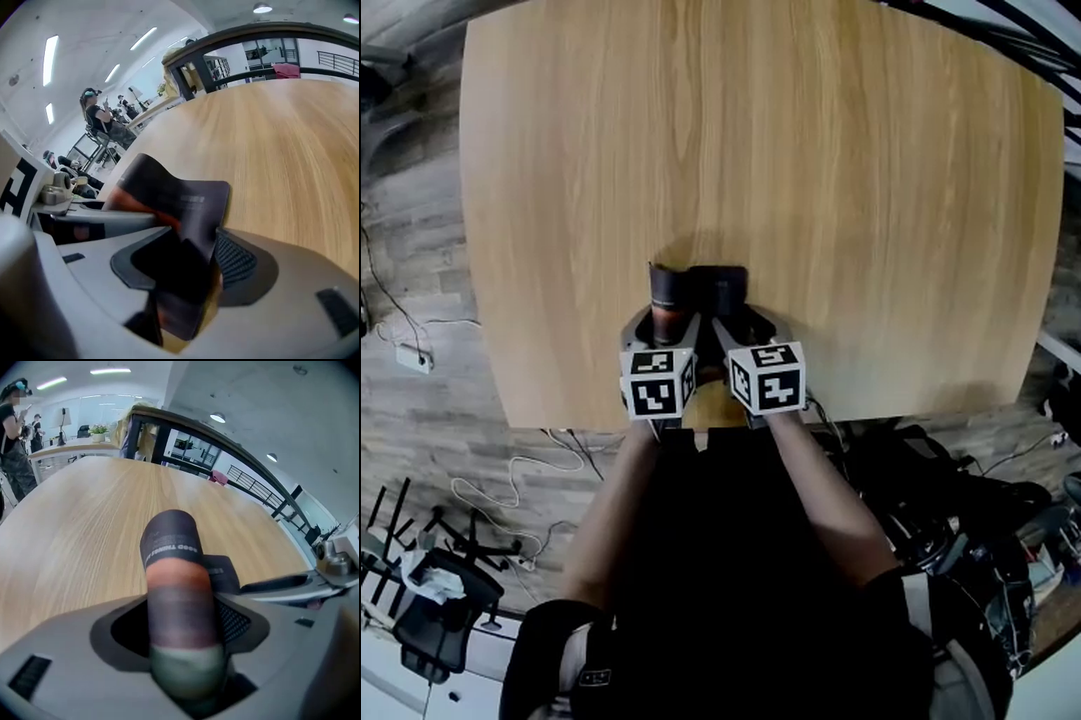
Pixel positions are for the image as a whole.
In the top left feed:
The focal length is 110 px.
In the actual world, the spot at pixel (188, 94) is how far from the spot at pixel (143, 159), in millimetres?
approximately 625 millimetres
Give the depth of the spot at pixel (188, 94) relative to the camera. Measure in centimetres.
approximately 52.9 centimetres
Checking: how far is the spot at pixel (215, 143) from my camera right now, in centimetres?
approximately 17.9 centimetres
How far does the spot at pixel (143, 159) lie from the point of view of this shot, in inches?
approximately 5.8 inches
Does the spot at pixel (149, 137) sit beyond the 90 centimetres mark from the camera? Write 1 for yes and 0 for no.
0
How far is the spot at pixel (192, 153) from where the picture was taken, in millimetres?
approximately 197 millimetres
